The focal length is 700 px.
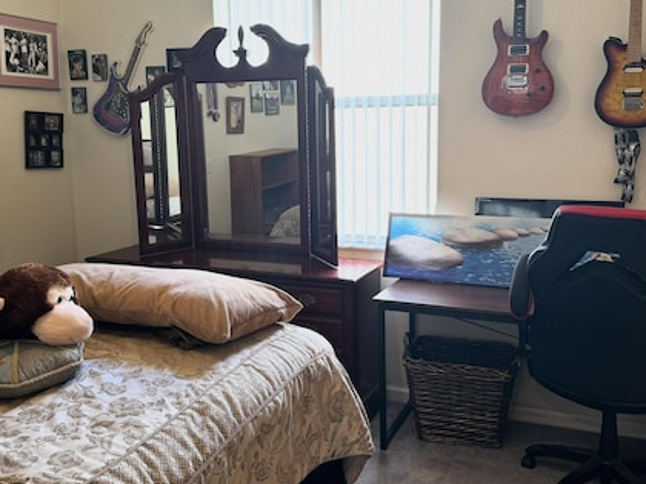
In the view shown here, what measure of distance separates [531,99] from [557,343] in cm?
110

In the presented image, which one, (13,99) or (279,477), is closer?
(279,477)

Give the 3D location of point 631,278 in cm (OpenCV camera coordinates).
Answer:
(98, 12, 227)

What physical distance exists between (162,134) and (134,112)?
0.16 metres

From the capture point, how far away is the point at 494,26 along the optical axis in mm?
3011

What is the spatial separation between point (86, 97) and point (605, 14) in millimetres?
2688

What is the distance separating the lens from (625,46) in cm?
281

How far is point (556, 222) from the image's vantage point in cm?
231

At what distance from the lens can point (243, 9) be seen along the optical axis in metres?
3.52

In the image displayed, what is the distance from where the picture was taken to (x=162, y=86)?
131 inches

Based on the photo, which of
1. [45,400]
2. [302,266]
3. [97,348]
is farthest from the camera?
[302,266]

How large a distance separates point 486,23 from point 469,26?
7 centimetres

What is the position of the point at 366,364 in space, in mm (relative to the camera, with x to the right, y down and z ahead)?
(198, 559, 3231)

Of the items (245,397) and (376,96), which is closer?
(245,397)

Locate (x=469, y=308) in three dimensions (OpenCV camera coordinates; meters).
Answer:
(0.57, 0.25, 2.74)

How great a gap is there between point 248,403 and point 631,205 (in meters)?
1.94

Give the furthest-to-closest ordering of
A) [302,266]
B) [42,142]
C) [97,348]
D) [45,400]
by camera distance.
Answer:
[42,142]
[302,266]
[97,348]
[45,400]

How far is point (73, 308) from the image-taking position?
6.19 feet

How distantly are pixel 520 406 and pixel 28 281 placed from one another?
2301mm

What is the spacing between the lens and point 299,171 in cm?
316

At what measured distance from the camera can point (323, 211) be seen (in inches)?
127

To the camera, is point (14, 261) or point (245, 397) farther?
point (14, 261)

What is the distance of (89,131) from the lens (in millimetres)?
3944
